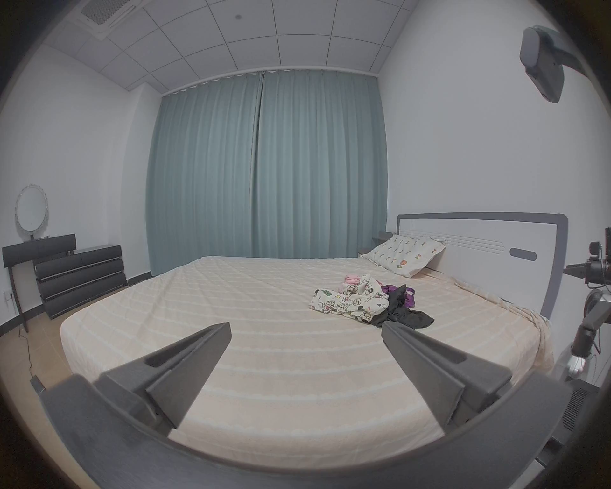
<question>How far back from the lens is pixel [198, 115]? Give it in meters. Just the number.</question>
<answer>1.653</answer>
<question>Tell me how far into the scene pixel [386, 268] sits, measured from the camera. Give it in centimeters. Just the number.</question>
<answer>119.1</answer>
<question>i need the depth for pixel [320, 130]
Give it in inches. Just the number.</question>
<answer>68.6</answer>
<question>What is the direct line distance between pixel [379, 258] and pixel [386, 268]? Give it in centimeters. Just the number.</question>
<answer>17.9</answer>
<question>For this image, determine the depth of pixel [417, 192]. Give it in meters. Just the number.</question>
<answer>1.272</answer>
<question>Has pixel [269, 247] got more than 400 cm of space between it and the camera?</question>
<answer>No</answer>
